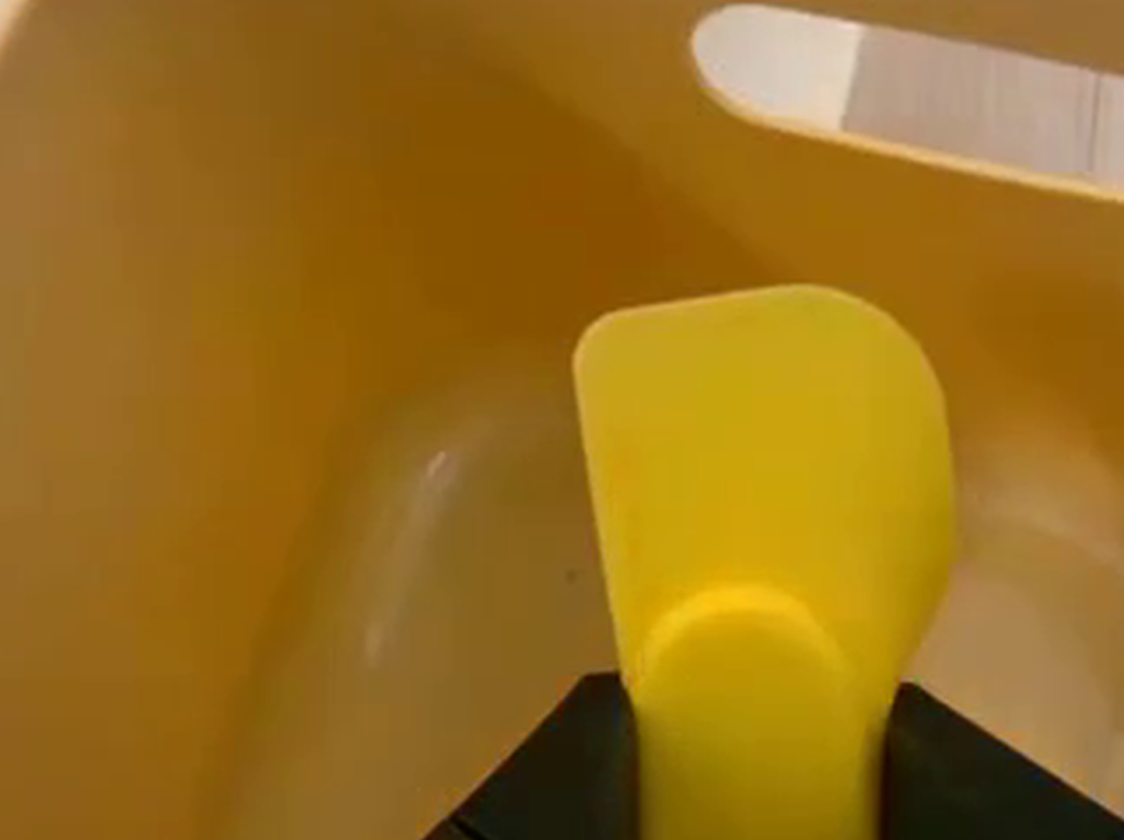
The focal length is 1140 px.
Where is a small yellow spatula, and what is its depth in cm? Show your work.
Pixel: (761, 400)
Opposite edges: (622, 657), (925, 621)
Size in pixels = sqrt((925 - 622)^2 + (657 - 621)^2) = 305 px
Physical size: about 2.6 cm
Depth = focal length * physical size / size in pixels = 1140 * 2.6 / 305 = 9.7 cm
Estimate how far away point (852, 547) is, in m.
0.095
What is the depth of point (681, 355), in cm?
9.5
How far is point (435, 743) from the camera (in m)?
0.140
